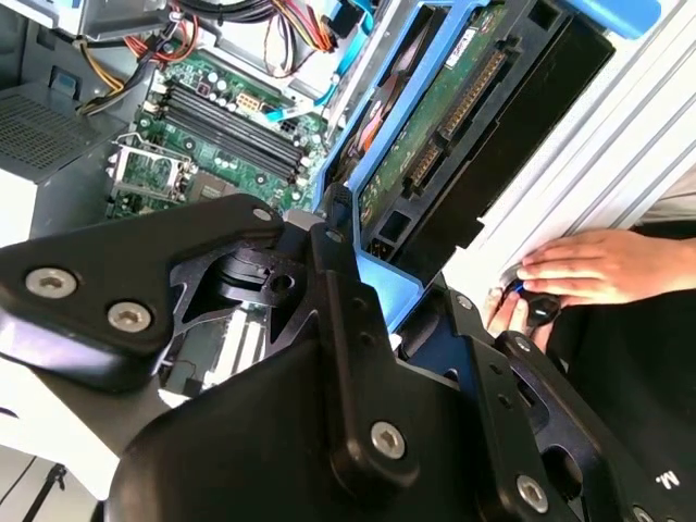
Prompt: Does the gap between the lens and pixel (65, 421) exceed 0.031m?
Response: yes

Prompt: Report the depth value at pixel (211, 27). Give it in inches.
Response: 14.6in

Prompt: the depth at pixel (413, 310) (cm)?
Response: 13.7cm

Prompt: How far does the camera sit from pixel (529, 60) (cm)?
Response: 10.8cm

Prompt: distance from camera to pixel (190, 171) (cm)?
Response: 42.7cm

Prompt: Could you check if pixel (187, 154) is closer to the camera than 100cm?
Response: yes

